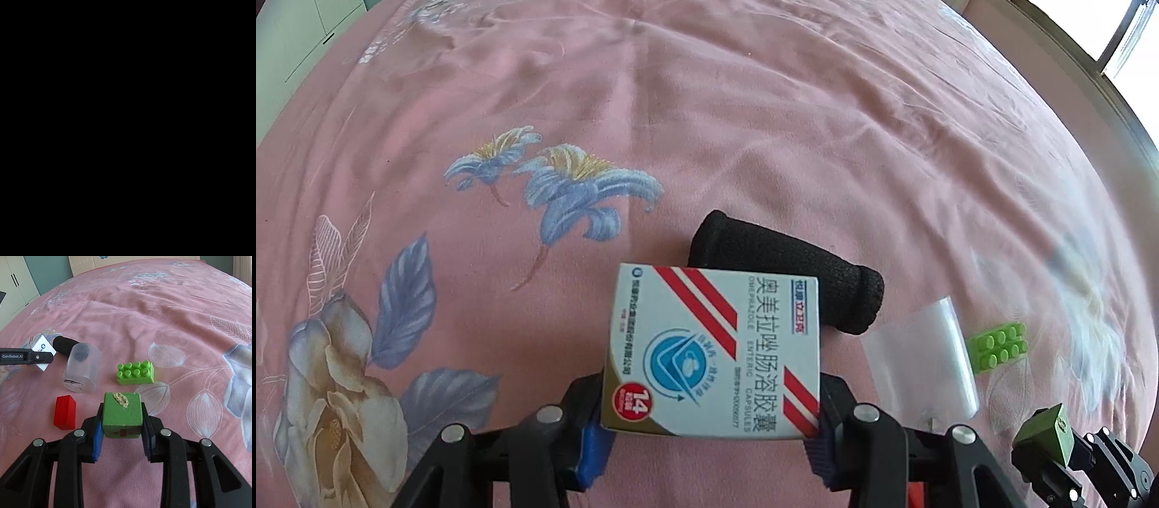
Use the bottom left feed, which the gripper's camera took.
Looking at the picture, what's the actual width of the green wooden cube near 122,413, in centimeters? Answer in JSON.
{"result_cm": 2.9}

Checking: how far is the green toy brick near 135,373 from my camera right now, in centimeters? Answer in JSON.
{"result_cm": 15.5}

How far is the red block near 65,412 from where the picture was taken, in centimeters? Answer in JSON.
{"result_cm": 14.6}

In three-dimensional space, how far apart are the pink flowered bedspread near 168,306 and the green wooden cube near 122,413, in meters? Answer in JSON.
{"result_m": 0.272}

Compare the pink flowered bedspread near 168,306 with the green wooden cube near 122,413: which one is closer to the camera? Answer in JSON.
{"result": "green wooden cube"}

